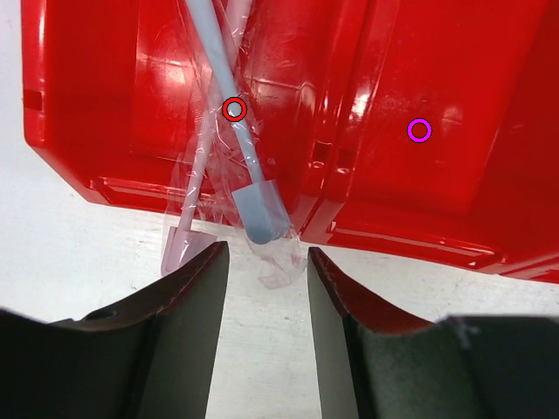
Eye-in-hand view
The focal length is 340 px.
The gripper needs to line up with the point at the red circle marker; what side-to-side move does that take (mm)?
left by 13 millimeters
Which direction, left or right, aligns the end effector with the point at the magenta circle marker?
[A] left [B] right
B
